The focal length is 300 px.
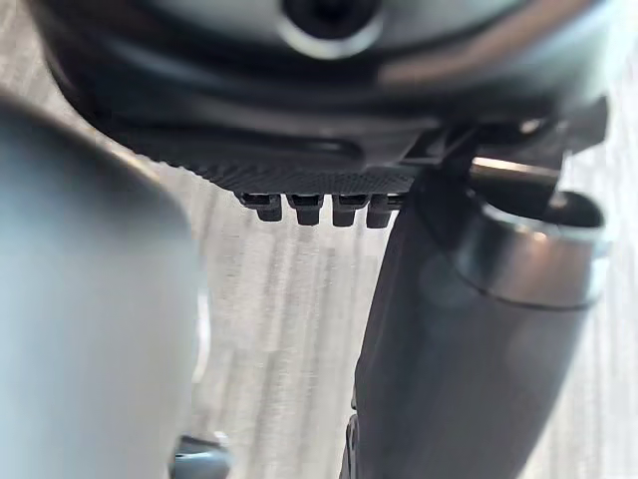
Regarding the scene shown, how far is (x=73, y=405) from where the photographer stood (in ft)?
0.456

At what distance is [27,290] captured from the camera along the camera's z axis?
0.400ft

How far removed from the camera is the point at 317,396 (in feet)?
2.131

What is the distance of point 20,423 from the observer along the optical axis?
11.0 centimetres

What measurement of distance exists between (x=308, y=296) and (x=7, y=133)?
1.861ft

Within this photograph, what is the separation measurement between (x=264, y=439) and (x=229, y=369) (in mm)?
158

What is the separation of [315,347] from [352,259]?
0.221m

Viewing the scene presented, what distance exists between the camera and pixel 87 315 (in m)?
0.152

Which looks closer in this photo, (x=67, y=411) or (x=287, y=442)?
(x=67, y=411)

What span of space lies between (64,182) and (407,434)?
188 mm

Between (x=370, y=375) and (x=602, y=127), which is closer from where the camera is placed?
(x=602, y=127)

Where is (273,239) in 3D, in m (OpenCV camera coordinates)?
(-0.131, -0.036, 0.663)

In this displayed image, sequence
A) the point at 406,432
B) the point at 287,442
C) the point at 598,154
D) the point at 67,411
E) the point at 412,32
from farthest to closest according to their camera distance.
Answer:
1. the point at 598,154
2. the point at 287,442
3. the point at 67,411
4. the point at 406,432
5. the point at 412,32

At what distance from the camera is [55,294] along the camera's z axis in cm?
13.5

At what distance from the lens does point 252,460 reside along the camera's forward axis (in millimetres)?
588

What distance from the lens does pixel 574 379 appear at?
0.909 m

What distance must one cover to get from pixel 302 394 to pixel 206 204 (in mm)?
453

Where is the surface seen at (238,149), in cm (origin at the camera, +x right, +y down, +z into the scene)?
(-1.9, -2.2, 6.0)

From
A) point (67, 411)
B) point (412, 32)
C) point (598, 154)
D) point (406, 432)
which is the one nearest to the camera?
point (412, 32)

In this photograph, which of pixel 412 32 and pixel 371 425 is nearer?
pixel 412 32

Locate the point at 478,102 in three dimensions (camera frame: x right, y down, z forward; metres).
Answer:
(0.024, -0.025, 0.049)

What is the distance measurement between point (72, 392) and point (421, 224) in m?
0.177

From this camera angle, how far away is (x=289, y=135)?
55 mm
